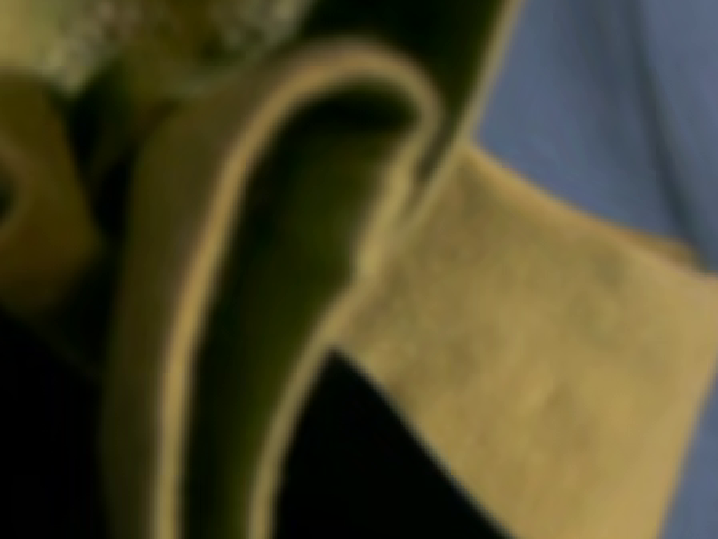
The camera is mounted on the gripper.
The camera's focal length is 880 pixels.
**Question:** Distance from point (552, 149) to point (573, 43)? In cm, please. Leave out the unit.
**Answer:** 2.5

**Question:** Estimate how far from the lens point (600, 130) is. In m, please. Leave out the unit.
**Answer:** 0.218

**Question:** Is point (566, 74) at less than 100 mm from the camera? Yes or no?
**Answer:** no

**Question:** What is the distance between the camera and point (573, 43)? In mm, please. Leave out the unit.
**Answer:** 219

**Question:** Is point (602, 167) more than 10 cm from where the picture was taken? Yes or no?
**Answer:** yes

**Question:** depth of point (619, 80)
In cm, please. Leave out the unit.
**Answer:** 22.1

